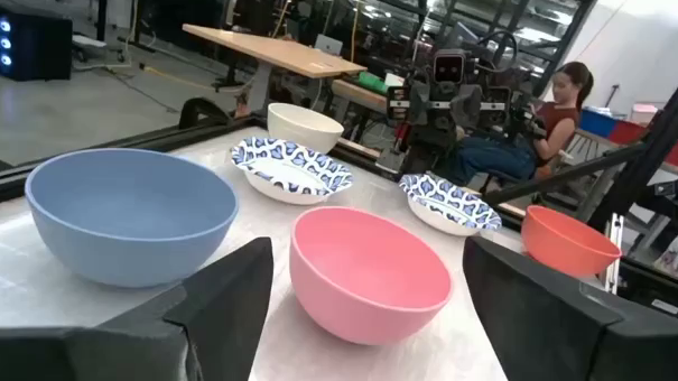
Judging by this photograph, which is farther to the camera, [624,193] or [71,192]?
[624,193]

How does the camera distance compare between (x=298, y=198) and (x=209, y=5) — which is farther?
(x=209, y=5)

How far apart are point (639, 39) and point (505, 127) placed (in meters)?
2.21

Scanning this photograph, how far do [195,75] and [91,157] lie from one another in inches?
166.97

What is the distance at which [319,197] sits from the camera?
53.7 cm

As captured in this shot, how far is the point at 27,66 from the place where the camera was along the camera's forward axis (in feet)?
8.29

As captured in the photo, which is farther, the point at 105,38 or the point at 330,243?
the point at 105,38

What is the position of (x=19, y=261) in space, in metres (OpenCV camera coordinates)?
(-0.244, 0.054, 0.272)

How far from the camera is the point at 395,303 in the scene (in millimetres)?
356

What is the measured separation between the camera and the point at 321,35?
2.58m

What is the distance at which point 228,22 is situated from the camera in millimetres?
2308

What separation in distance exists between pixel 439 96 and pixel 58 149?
6.979 feet

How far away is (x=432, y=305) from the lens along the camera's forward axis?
31.6cm

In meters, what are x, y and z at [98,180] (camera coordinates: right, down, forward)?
(-0.214, -0.008, 0.318)

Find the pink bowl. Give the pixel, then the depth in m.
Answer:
(371, 271), 0.389 m

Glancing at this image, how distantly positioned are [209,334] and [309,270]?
21.9cm

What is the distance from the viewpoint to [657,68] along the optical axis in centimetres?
204.2

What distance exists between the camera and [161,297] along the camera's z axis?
69 millimetres
